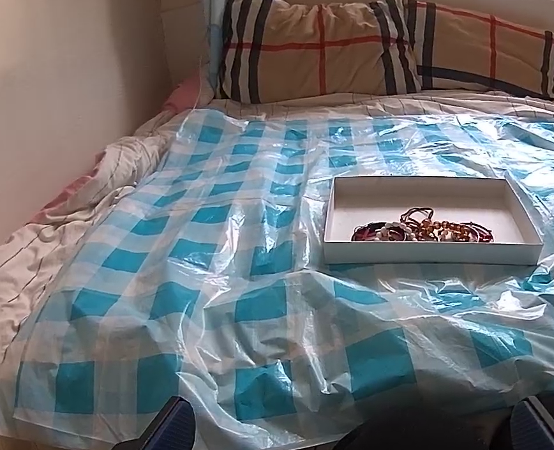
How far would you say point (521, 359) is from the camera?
0.263m

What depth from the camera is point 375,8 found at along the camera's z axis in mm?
1152

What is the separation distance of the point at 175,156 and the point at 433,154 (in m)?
0.598

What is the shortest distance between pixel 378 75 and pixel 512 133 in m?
0.469

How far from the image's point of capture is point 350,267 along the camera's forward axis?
488 millimetres

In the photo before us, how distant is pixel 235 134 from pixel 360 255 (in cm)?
64.0

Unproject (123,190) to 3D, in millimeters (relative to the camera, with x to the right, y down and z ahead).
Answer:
(-331, -82, 802)

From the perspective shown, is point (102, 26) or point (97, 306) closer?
point (97, 306)

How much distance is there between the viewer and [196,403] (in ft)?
1.047

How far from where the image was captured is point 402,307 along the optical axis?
0.358m

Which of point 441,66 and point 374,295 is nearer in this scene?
point 374,295

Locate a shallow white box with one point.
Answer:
[341,195]

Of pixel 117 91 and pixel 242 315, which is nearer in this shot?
pixel 242 315

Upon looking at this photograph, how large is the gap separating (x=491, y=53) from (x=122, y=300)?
127.3cm

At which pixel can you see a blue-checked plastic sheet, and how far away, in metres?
(239, 258), 0.532 metres

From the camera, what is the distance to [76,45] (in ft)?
3.012

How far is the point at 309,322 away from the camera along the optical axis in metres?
0.382

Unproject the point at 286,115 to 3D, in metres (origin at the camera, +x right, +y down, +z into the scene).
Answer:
(0.019, -0.328, 1.147)

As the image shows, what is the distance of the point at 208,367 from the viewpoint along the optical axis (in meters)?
0.363
